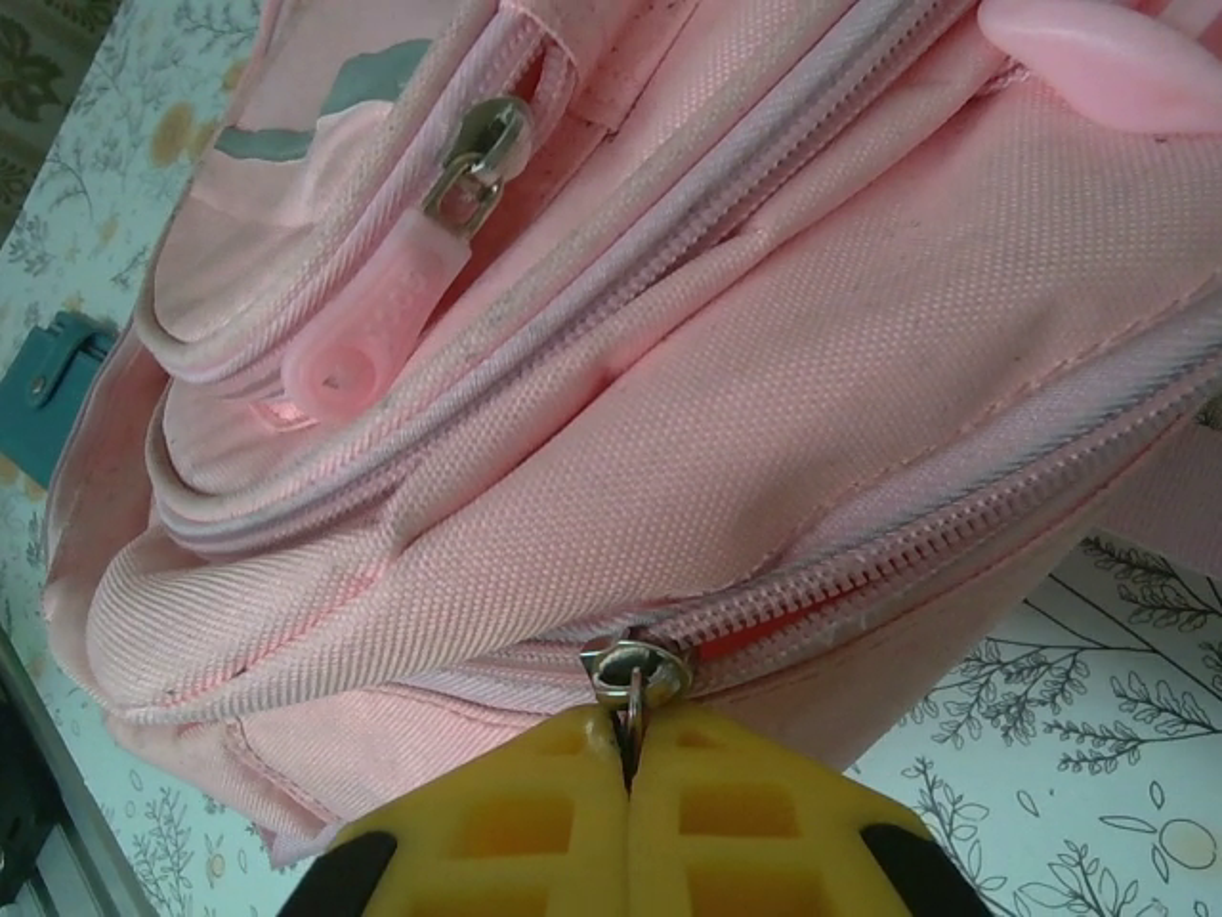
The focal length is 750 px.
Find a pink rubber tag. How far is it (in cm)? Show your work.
Position in the image: (373, 325)
Edges: (304, 409), (450, 233)
Size in the image = sqrt((450 - 304)**2 + (409 - 233)**2) = 229 px
Real size ~ 2.9 cm
Distance = focal length * real size / size in the image = 750 * 2.9 / 229 = 9.5 cm
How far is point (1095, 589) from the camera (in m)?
0.162
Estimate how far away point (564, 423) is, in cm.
8.7
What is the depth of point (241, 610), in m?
0.091
